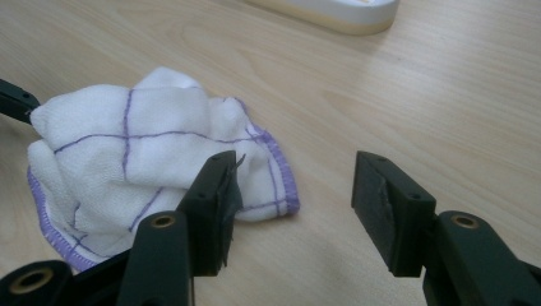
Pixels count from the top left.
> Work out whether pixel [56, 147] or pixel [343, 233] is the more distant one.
Pixel [343, 233].
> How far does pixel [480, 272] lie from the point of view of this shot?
That's 51 mm.
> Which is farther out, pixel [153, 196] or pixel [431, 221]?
Pixel [153, 196] is deeper.
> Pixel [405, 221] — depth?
It's about 71 mm away.
